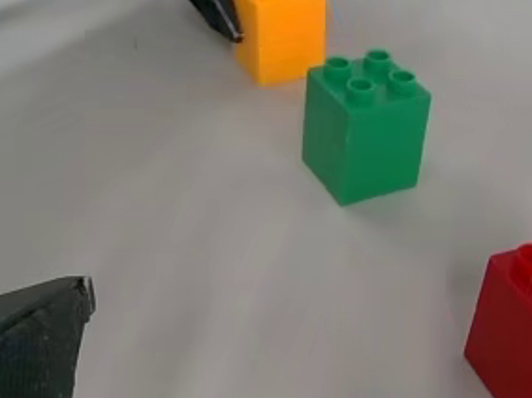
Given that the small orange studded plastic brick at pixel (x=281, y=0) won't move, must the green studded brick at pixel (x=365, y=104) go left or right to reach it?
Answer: left
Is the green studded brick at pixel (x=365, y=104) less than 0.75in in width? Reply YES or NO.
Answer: NO
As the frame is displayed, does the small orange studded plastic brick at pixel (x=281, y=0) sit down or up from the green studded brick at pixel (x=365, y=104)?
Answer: up
